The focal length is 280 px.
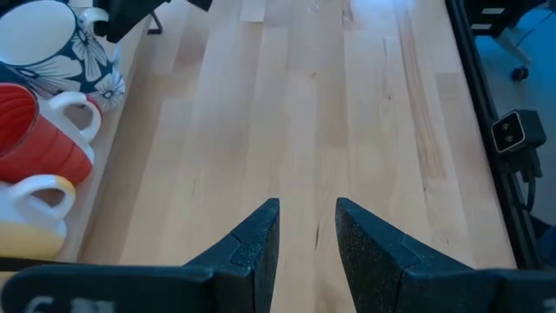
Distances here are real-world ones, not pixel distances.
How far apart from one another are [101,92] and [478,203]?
1.606 feet

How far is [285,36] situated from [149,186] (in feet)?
1.086

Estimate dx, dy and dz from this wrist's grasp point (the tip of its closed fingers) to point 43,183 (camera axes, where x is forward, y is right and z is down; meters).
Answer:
(0.138, -0.220, 0.002)

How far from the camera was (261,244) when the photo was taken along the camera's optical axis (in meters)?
0.068

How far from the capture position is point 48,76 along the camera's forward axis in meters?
0.277

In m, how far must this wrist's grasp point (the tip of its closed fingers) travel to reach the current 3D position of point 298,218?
0.253

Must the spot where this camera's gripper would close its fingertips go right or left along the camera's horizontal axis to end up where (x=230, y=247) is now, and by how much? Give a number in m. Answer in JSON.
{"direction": "left", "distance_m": 0.022}

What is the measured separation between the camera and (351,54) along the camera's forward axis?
1.537 ft

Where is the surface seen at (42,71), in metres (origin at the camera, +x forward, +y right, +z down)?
(0.271, -0.232, -0.085)

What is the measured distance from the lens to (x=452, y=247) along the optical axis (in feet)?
1.110

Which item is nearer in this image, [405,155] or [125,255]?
[125,255]

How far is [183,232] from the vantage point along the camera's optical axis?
1.155 ft

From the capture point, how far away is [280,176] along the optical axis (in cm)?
38.1

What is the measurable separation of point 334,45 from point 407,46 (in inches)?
4.81

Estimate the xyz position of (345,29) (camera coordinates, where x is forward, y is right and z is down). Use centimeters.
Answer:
(49.3, 11.4, -22.9)

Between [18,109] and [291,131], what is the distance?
0.306m

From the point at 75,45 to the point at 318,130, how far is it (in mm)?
301

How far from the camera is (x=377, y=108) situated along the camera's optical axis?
1.387 ft

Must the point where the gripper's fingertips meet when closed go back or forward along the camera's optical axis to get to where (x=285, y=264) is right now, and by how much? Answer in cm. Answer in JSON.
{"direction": "forward", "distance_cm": 22.4}

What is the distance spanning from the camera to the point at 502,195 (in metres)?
0.365

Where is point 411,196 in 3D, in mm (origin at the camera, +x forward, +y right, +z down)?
(365, 170, 49)

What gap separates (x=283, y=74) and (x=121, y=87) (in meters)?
0.235

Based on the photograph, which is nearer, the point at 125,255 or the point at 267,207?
the point at 267,207

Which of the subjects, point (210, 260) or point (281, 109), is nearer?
point (210, 260)

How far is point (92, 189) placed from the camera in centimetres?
33.6

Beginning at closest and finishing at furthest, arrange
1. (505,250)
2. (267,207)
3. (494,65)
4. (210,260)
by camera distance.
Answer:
1. (210,260)
2. (267,207)
3. (505,250)
4. (494,65)

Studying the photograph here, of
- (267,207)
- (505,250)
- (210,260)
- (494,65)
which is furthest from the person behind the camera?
(494,65)
